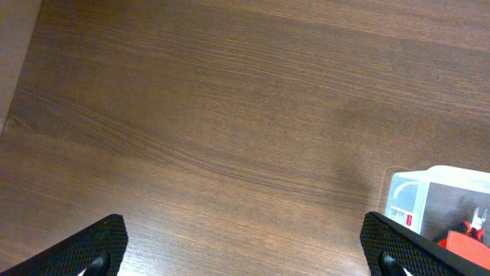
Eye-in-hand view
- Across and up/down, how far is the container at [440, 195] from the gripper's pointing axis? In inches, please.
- Right by 10.9 in, down by 6.1 in.
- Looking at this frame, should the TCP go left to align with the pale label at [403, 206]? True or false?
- False.
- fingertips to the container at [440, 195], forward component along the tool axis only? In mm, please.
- 209 mm.
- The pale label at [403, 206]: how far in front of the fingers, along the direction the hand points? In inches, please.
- 6.3 in.
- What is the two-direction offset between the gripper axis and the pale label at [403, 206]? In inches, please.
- Right by 7.5 in, down by 5.2 in.
